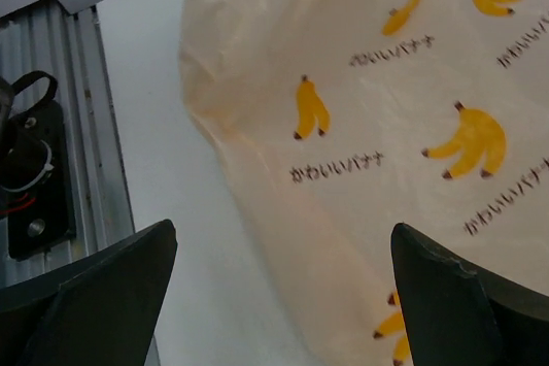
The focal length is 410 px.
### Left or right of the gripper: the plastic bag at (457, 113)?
Right.

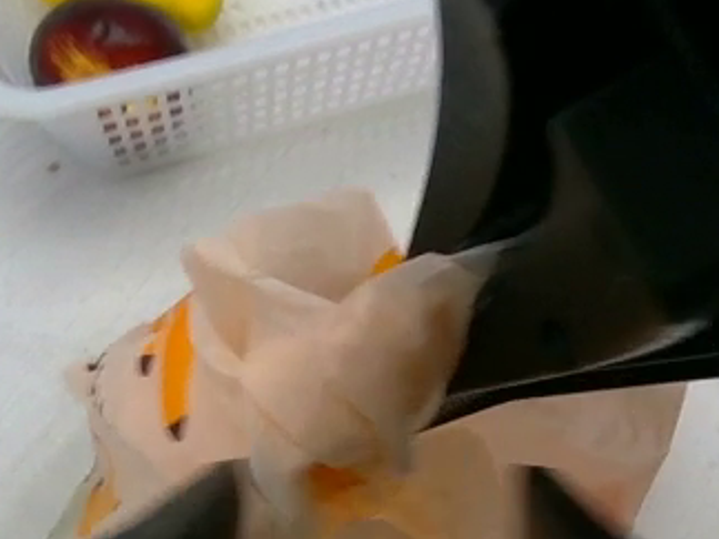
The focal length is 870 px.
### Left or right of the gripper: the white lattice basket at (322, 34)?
Left.

